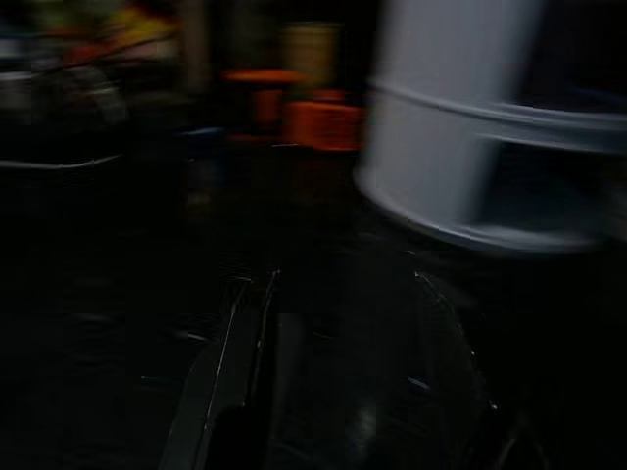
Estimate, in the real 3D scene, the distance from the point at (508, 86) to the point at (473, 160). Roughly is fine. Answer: 2 inches.
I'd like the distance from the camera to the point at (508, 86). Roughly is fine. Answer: 10 inches.
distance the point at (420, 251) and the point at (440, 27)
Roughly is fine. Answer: 6 inches.
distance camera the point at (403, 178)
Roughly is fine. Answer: 12 inches.
